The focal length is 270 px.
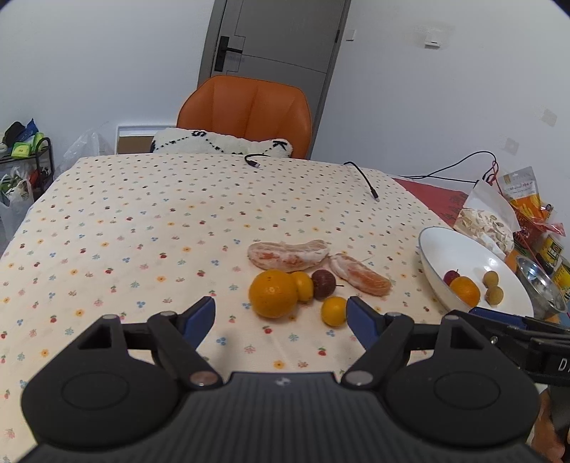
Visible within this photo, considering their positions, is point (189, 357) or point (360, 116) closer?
point (189, 357)

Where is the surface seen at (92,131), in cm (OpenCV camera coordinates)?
(-107.9, -60.3, 113.5)

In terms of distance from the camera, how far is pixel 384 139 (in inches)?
48.51

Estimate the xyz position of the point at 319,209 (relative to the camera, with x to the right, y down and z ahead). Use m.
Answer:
(0.053, -0.042, 0.382)

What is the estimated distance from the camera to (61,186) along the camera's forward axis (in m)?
0.293

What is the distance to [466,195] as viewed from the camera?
77.8cm

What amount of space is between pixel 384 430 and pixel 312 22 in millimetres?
1947

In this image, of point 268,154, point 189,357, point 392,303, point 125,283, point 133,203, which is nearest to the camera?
point 189,357

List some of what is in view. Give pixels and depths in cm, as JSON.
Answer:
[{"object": "tabletop", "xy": [143, 221], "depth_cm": 27.5}, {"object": "kumquat", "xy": [304, 286], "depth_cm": 22.2}, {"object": "white plate", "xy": [442, 249], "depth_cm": 33.5}]

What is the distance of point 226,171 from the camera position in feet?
1.432

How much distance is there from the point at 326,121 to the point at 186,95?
953mm

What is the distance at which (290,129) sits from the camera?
855 millimetres

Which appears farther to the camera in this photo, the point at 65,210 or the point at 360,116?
the point at 360,116

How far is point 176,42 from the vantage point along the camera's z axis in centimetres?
115.2

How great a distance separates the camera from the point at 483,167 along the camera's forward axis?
0.751 metres

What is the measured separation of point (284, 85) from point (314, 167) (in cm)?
52.4

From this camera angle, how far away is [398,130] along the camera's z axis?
3.731 feet

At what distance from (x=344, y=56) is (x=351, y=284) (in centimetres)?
176.1
